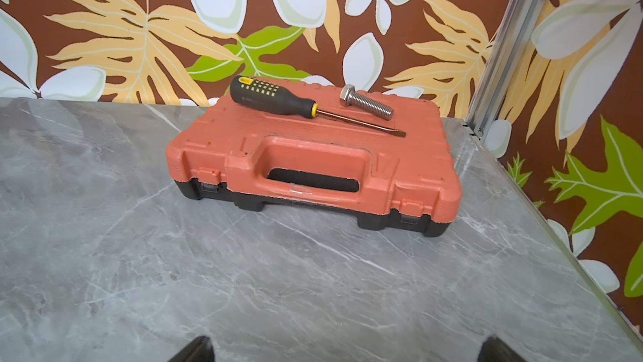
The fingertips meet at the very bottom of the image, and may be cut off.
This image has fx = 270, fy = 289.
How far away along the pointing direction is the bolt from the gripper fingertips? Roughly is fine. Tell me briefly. Something like 26 centimeters.
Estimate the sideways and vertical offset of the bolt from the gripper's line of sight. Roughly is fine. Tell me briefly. About 2 centimeters to the right and 4 centimeters up.
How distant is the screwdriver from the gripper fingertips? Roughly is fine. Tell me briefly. approx 24 centimeters
